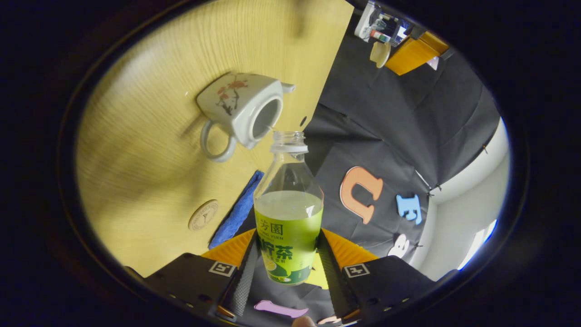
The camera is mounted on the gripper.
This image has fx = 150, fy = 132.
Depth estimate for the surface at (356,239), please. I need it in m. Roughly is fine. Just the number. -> 0.66
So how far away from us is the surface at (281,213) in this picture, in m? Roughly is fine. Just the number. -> 0.10
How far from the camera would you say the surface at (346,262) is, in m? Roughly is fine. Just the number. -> 0.07
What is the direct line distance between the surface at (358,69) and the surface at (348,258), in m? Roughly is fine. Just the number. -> 0.95
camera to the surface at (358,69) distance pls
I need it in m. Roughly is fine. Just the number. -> 0.59
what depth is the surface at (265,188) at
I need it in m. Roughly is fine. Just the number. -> 0.11
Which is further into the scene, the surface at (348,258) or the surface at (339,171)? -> surface at (339,171)
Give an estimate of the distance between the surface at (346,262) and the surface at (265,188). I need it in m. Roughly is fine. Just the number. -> 0.09
